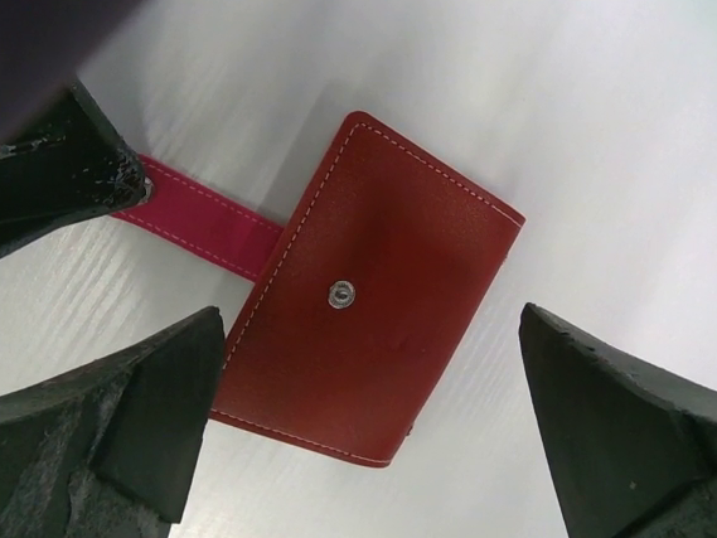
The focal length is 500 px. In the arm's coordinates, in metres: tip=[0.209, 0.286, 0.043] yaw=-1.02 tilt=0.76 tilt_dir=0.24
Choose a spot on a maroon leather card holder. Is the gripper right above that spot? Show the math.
Maroon leather card holder: at (391, 250)
Where the gripper would land: (359, 301)
Offset right in the picture ~ 0.010 m
Offset up in the picture ~ 0.017 m
Picture right, in the arm's axes = (cos(yaw), sin(yaw)) = (cos(-1.02), sin(-1.02)) = (0.523, -0.852)
Picture up, in the arm's axes = (-sin(yaw), cos(yaw)) = (0.852, 0.523)
Move = offset right * picture right + offset up * picture up = 0.010 * (0.523, -0.852) + 0.017 * (0.852, 0.523) = (0.020, 0.000) m
Goal = tip + move = (0.209, 0.286) + (0.020, 0.000) = (0.229, 0.286) m
Length of the move = sqrt(0.020**2 + 0.000**2) = 0.02000 m
Lined up (within 0.02 m)? 0.02000 >= 0.02, so no
